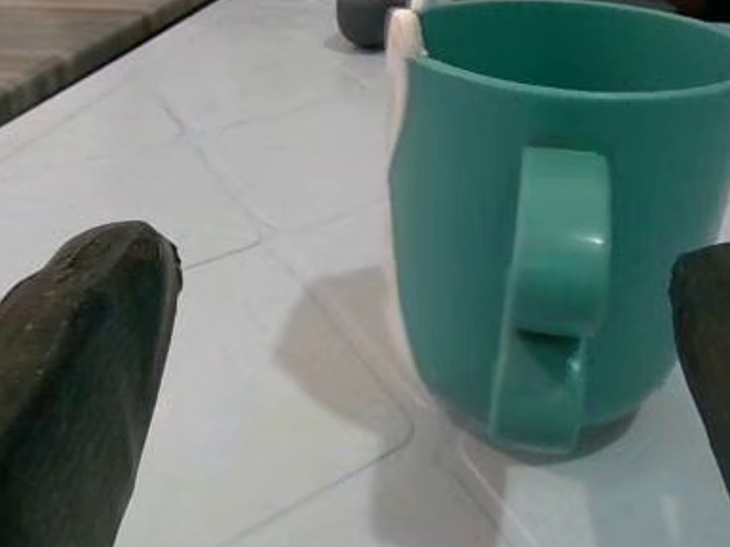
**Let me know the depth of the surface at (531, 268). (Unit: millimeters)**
Approximately 129 millimetres

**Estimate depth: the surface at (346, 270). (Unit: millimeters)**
Approximately 267 millimetres

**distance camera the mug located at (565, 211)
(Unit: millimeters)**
Approximately 132 millimetres

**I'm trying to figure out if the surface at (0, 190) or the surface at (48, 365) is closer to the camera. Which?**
The surface at (48, 365)

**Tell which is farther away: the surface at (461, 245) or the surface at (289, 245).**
The surface at (289, 245)

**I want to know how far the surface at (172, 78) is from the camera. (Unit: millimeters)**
Approximately 441 millimetres

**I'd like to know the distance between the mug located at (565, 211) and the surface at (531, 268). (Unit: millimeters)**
Approximately 12 millimetres

